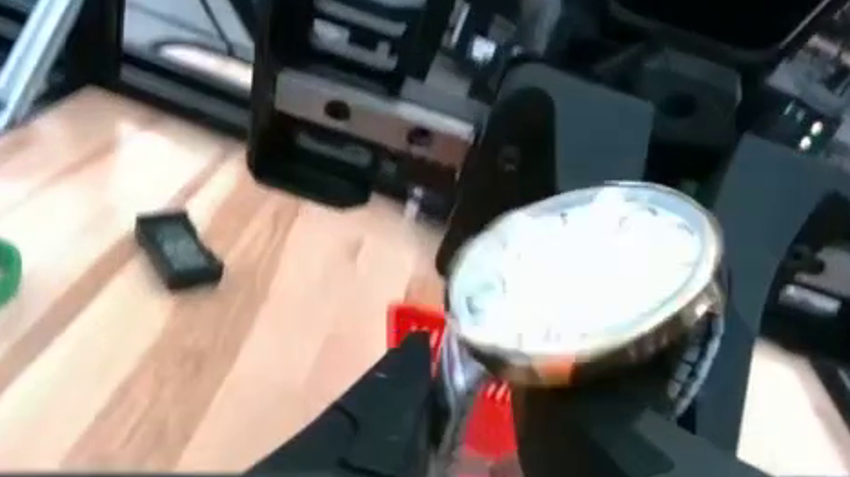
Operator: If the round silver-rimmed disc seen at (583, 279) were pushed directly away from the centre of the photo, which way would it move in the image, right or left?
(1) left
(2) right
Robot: 2
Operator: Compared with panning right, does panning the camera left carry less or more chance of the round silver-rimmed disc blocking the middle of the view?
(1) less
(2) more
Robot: 1
